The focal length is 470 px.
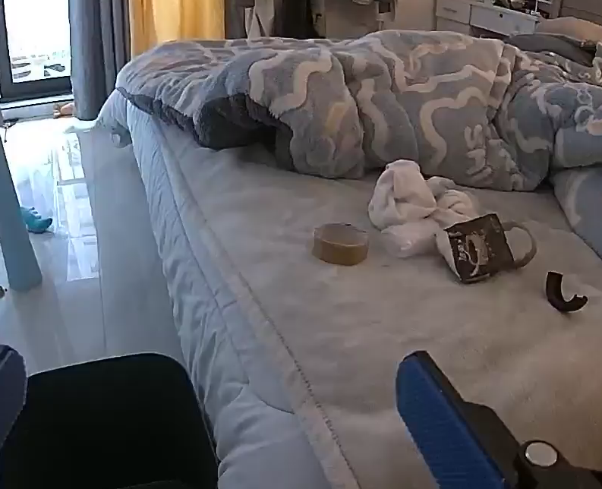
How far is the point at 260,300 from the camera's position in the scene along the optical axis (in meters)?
0.39

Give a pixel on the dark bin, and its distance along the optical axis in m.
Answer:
(109, 446), 0.564 m

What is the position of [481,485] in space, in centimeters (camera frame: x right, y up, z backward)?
(3.7, -4.6, -7.8)

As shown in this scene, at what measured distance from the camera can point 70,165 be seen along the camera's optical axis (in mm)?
1566

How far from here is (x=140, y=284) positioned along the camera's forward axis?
1.06 metres

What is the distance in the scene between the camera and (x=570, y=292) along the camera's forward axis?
16.79 inches

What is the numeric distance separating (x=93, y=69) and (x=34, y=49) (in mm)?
554

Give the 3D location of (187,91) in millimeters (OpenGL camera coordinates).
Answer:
(-173, 241, -690)

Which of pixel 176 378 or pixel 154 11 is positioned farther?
pixel 154 11

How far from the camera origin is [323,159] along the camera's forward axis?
57.0 centimetres

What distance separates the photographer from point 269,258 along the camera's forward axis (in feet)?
1.41

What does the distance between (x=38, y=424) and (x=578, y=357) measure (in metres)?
0.58

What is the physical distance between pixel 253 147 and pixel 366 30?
2.00 metres

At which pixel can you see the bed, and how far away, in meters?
[490,363], 0.329 meters

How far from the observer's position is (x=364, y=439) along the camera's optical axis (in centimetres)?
27.8

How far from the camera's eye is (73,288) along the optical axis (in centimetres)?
100.4

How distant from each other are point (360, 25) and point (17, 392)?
2.52 metres

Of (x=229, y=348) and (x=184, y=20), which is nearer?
(x=229, y=348)

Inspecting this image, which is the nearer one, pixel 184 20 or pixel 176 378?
pixel 176 378
